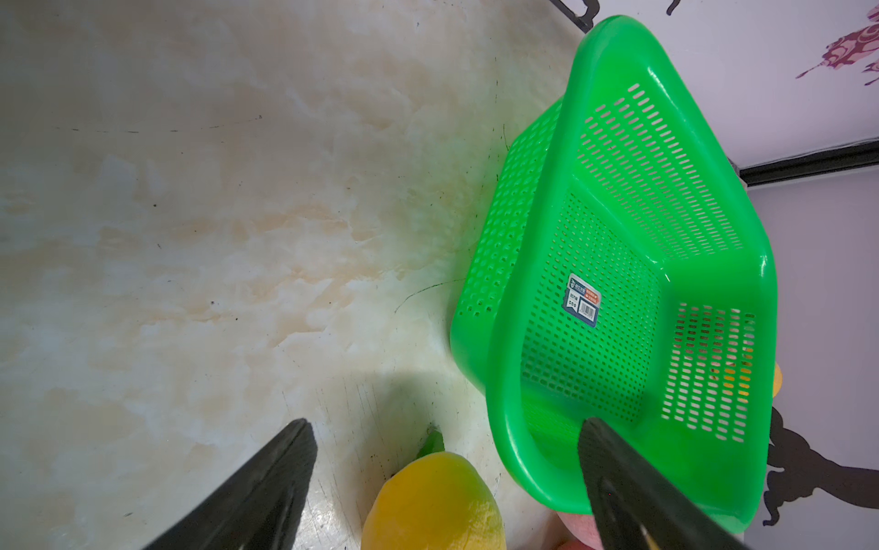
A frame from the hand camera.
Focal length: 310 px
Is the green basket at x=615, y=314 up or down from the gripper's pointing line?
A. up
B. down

B

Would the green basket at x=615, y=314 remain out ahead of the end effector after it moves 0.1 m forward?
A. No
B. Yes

B

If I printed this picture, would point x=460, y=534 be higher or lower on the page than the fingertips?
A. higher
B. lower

B

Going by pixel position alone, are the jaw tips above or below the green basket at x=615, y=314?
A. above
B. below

B

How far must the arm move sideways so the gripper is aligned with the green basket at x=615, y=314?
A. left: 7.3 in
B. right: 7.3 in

B

